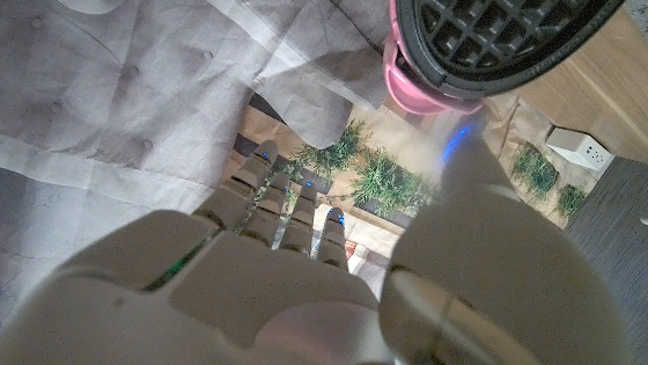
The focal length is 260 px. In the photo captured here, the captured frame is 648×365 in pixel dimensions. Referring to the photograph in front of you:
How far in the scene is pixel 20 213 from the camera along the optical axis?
36.5 cm

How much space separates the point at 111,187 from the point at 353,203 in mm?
429

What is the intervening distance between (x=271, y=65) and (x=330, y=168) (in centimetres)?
19.5

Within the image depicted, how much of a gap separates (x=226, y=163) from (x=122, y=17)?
232mm

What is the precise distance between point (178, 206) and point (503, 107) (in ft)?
2.364

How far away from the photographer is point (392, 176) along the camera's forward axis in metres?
0.551

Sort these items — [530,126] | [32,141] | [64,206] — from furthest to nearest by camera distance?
1. [530,126]
2. [64,206]
3. [32,141]

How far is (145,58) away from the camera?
1.182 feet

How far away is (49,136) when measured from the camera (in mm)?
344

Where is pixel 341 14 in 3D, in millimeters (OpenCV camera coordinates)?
(29, -258, 435)

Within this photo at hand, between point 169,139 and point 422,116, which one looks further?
point 422,116

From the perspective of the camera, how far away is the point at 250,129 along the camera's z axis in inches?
17.86

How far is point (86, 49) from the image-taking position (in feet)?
1.092

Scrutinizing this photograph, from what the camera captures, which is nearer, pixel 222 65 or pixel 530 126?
pixel 222 65

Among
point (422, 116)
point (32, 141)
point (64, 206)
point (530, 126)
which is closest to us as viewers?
point (32, 141)

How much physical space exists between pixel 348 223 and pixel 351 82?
0.263 m

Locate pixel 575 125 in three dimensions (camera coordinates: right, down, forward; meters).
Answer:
(0.583, -0.121, 0.618)

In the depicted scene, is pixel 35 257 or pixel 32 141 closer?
pixel 32 141

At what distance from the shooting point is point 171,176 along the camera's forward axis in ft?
1.448

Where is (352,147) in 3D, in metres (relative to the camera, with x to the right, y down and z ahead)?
(0.053, -0.060, 0.489)

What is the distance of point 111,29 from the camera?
0.337 meters

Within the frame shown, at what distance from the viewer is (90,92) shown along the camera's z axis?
34.9 centimetres

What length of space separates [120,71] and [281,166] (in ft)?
0.867
